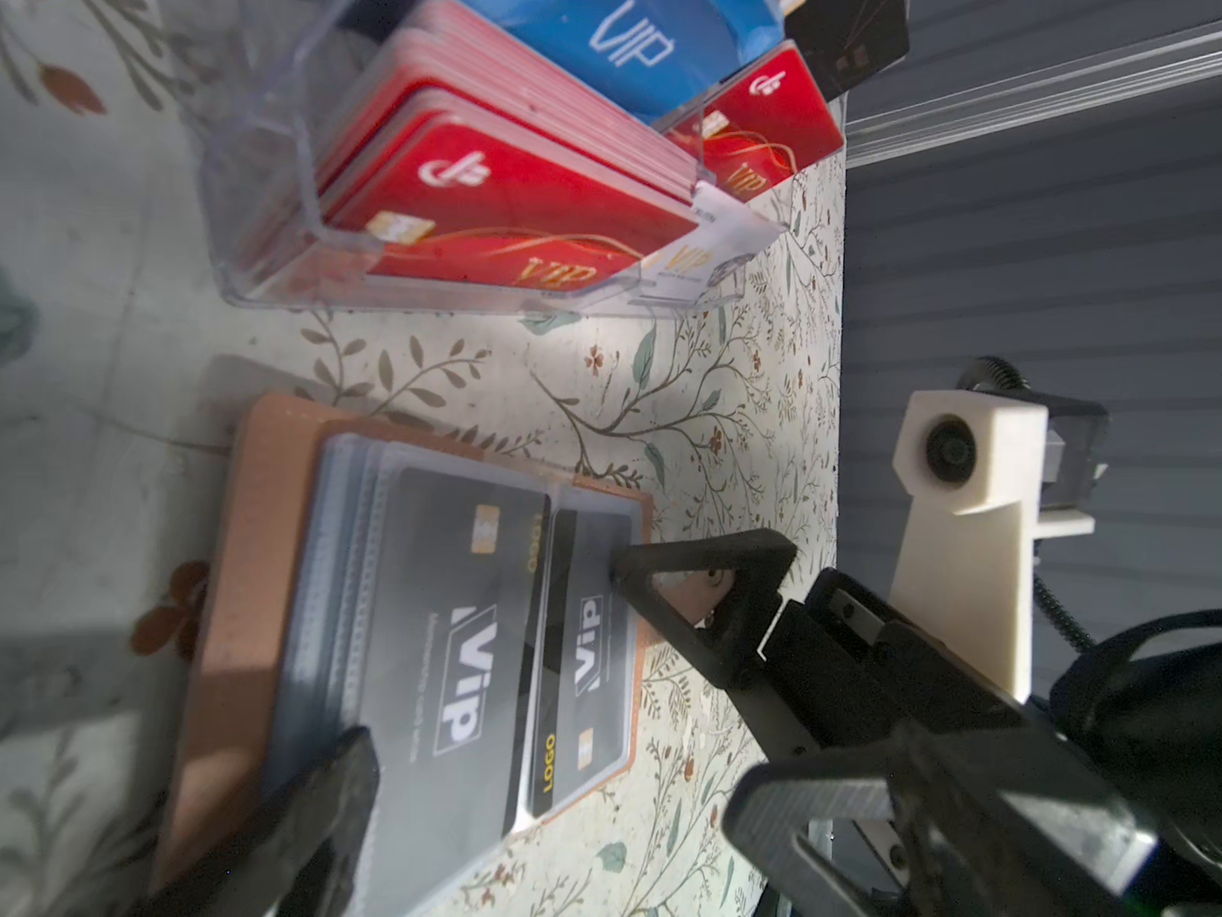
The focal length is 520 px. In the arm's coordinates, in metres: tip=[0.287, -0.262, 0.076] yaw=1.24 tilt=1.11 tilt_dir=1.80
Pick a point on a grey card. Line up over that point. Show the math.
Grey card: at (453, 628)
Where the gripper would land: (438, 699)
Error right in the picture ≈ 0.004 m
Error up in the picture ≈ 0.014 m
Picture right, in the arm's axes = (cos(yaw), sin(yaw)) = (cos(1.24), sin(1.24)) = (0.325, 0.946)
Picture up, in the arm's axes = (-sin(yaw), cos(yaw)) = (-0.946, 0.325)
Move = error right × picture right + error up × picture up = 0.004 × (0.325, 0.946) + 0.014 × (-0.946, 0.325) = (-0.012, 0.008) m
Goal = tip + move = (0.287, -0.262) + (-0.012, 0.008) = (0.275, -0.254) m
Distance to move = √((-0.012)² + 0.008²) = 0.014 m
Lined up to begin with (within 0.02 m)? 0.014 < 0.02, so yes
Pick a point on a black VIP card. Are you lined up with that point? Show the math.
Black VIP card: at (585, 692)
Where the gripper would land: (438, 699)
Error right in the picture ≈ 0.062 m
Error up in the picture ≈ -0.020 m
Picture right, in the arm's axes = (cos(yaw), sin(yaw)) = (cos(1.24), sin(1.24)) = (0.325, 0.946)
Picture up, in the arm's axes = (-sin(yaw), cos(yaw)) = (-0.946, 0.325)
Move = error right × picture right + error up × picture up = 0.062 × (0.325, 0.946) + (-0.020) × (-0.946, 0.325) = (0.039, 0.052) m
Goal = tip + move = (0.287, -0.262) + (0.039, 0.052) = (0.326, -0.210) m
Distance to move = √(0.039² + 0.052²) = 0.065 m
Lined up (within 0.02 m)? 0.065 ≥ 0.02, so no
